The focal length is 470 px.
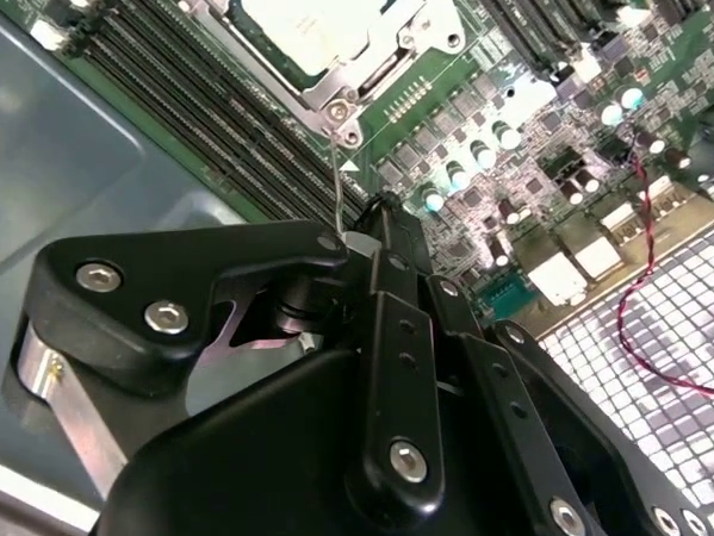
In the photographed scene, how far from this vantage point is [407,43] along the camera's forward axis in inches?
7.17

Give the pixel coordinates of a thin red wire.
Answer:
[647,229]

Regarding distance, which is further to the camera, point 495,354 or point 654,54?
point 654,54

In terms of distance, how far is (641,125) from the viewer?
20.0 cm

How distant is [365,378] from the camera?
0.080 meters

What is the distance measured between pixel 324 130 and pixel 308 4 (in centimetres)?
4.9

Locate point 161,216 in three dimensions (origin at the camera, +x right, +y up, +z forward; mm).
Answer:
(-79, 21, 190)

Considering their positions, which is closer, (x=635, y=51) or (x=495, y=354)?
(x=495, y=354)

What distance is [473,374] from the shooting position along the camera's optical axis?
92 millimetres

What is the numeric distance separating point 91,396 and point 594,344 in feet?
0.595

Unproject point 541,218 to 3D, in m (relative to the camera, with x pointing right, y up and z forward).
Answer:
(0.088, 0.024, 0.223)

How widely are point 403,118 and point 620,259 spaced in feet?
0.365

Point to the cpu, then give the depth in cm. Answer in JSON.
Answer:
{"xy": [309, 19], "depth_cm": 17.5}

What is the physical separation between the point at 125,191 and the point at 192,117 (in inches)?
1.68

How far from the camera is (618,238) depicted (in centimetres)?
21.0

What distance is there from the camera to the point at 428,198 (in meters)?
0.210

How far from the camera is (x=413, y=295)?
0.112 meters

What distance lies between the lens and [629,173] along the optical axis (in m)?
0.211

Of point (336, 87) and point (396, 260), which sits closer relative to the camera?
point (396, 260)
